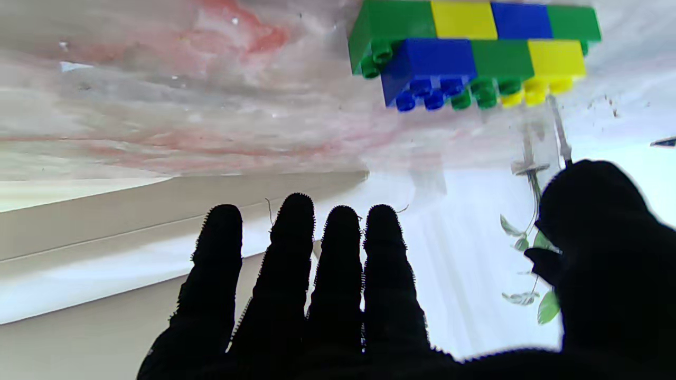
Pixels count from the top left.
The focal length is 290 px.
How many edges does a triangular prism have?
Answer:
Nine edges
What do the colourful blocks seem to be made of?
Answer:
They seem to be made of plastic.
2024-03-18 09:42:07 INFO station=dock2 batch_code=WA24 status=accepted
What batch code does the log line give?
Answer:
WA24
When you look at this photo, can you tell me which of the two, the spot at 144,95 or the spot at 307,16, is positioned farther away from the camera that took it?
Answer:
The spot at 144,95
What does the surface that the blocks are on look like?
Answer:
It is a pale, glossy surface with reddish streaks and smudges.
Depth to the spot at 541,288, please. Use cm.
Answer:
About 79.3 centimetres
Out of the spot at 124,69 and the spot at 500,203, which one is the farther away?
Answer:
The spot at 500,203
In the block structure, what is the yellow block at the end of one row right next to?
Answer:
It is right next to a green block in the same row.
